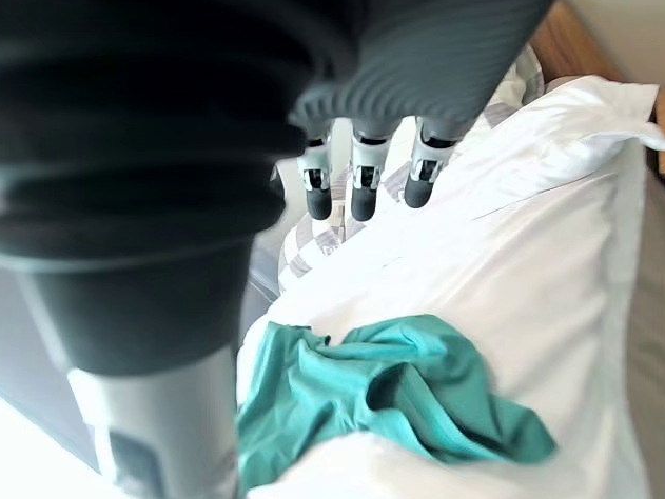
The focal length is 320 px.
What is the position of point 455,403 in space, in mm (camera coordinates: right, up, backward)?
(93, -116, -239)

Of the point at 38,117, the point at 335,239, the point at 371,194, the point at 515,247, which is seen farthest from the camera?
the point at 335,239

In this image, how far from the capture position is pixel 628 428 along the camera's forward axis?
0.202 meters

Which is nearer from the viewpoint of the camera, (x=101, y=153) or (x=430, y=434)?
(x=101, y=153)

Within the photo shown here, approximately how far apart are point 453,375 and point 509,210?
0.829 feet

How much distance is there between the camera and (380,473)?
24.2 centimetres

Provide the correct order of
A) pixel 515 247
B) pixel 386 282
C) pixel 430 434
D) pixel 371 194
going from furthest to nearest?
pixel 386 282, pixel 515 247, pixel 430 434, pixel 371 194

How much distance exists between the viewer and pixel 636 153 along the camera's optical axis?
1.238 feet

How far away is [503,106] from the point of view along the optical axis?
0.666m

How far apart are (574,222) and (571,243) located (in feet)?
0.107

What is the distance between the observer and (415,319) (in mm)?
311

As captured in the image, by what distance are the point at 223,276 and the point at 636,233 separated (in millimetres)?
423

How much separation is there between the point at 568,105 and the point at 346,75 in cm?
54.4

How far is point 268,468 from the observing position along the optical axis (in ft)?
1.121

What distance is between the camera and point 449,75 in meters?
0.076

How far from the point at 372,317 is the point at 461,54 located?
0.417 metres

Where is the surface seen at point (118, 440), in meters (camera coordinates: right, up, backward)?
(-0.041, -0.037, -0.058)

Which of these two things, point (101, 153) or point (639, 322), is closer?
point (101, 153)

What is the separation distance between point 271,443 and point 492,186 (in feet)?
1.470

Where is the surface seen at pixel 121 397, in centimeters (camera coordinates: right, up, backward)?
(-3.8, -2.7, -5.6)

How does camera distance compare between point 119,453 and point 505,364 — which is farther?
point 505,364

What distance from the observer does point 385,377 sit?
11.38 inches

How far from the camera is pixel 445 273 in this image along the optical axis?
397 millimetres
